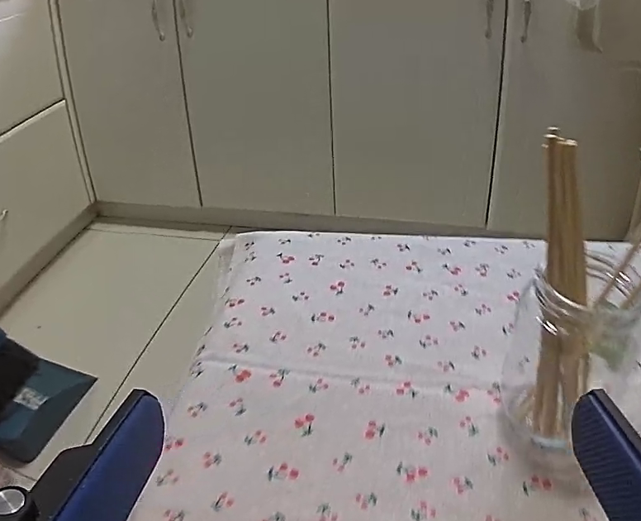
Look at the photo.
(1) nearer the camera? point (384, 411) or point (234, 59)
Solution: point (384, 411)
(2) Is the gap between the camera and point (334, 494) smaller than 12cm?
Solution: no
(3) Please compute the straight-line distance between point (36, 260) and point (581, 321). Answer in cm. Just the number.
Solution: 132.9
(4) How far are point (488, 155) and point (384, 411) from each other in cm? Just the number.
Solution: 87.8
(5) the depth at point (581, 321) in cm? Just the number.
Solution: 25.2
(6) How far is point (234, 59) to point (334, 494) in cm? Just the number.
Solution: 102.9
